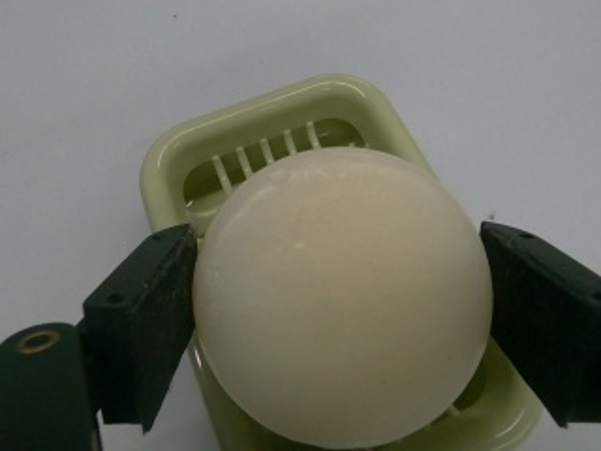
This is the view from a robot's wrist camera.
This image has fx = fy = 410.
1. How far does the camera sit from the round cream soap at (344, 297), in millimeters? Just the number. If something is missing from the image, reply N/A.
78
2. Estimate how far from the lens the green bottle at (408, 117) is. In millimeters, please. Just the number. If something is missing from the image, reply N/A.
N/A
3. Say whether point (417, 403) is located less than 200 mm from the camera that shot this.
Yes.
